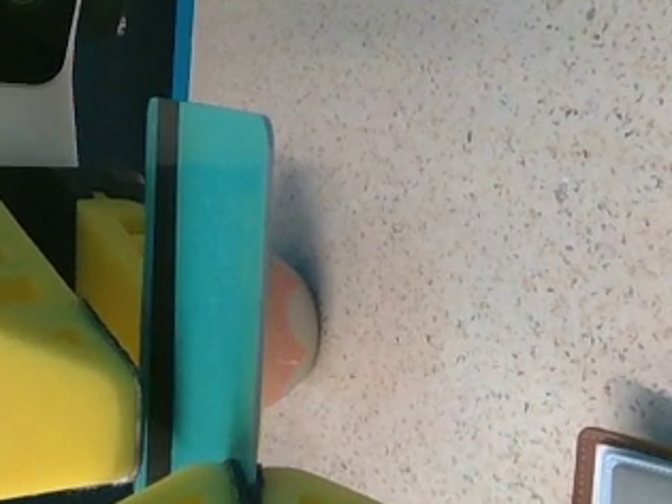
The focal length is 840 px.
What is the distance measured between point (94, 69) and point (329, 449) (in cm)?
44.1

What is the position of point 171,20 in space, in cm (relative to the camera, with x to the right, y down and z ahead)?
(-16.0, -22.5, 78.9)

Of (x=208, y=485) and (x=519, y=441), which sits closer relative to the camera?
(x=208, y=485)

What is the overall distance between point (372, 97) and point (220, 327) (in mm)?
392

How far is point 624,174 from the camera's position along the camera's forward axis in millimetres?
325

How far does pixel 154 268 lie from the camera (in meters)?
0.106

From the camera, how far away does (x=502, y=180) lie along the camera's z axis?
383 millimetres

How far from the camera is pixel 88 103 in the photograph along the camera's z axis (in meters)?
0.776

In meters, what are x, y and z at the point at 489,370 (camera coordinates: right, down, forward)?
(0.069, 0.054, 0.397)

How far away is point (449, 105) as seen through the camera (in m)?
0.415

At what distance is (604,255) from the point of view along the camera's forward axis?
335 millimetres

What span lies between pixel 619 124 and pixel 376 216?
0.567ft

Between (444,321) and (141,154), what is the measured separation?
0.476 metres

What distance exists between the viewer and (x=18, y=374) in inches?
4.34

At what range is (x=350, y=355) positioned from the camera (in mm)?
505

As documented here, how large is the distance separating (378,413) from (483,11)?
0.225m

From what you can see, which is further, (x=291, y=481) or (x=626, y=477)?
(x=626, y=477)

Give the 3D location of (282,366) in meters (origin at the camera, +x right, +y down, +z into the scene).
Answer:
(-0.034, 0.069, 0.517)

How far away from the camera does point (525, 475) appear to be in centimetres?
37.9

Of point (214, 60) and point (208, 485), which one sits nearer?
point (208, 485)

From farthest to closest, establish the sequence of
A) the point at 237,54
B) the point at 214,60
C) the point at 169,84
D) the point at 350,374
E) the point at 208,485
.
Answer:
the point at 169,84 > the point at 214,60 > the point at 237,54 > the point at 350,374 > the point at 208,485

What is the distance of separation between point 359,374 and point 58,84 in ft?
1.130

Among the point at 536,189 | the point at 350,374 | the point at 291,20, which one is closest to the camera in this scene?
the point at 536,189
